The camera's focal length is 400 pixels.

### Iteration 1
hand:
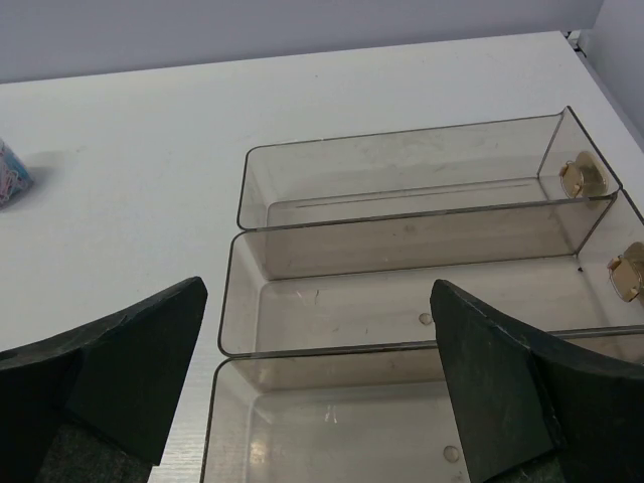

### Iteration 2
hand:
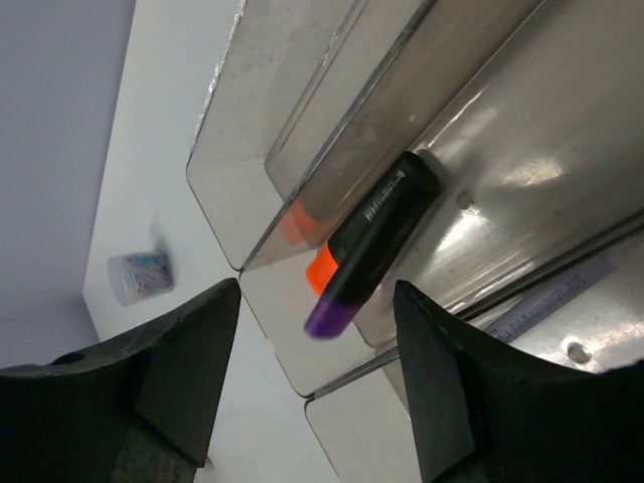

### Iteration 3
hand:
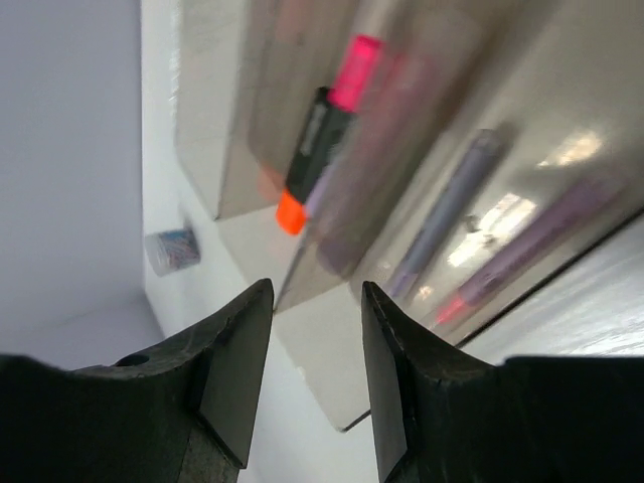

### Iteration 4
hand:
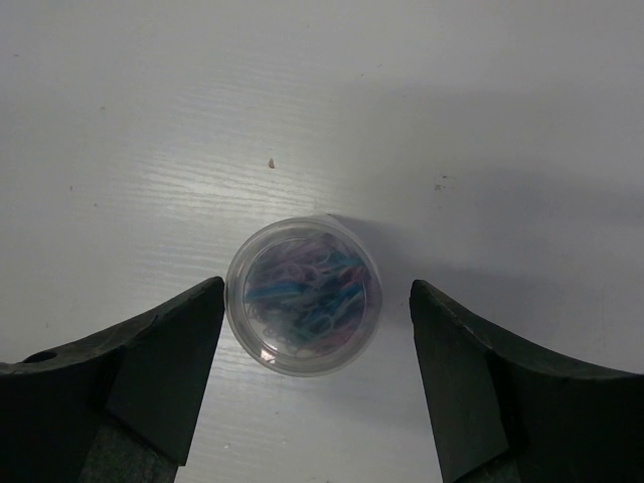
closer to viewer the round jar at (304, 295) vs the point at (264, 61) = round jar at (304, 295)
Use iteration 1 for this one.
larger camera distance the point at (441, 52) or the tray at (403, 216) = point at (441, 52)
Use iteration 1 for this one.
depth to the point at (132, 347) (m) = 0.098
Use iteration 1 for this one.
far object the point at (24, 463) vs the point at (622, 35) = point at (622, 35)
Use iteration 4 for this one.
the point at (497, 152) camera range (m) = 0.181
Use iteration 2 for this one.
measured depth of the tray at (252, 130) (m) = 0.246
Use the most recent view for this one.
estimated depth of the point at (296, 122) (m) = 0.188
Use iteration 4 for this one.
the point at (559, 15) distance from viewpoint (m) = 0.173
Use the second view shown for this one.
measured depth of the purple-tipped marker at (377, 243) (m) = 0.202
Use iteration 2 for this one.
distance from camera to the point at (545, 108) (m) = 0.149
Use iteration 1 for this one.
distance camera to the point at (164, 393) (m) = 0.116
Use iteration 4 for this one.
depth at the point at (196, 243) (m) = 0.197
